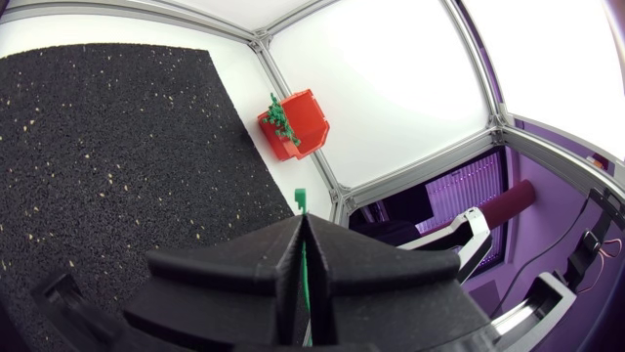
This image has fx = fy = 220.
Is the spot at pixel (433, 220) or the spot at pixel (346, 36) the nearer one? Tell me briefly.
The spot at pixel (346, 36) is nearer.
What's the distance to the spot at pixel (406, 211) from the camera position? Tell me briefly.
Around 190.2 centimetres.
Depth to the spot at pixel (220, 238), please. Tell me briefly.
Its depth is about 28.1 centimetres.
